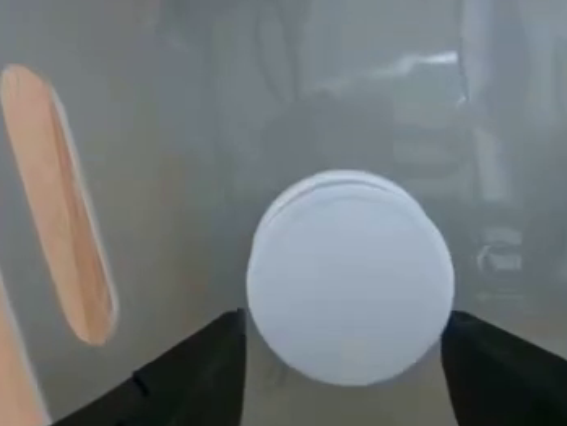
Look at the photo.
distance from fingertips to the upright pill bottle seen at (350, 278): 2.2 cm
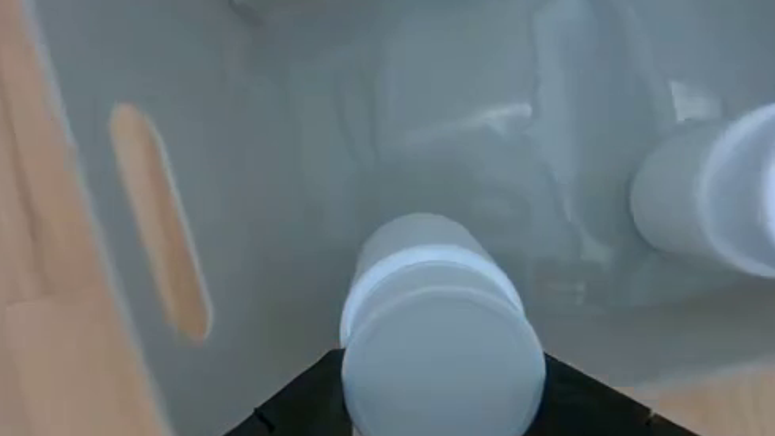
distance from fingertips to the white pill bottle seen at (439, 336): 2.6 cm
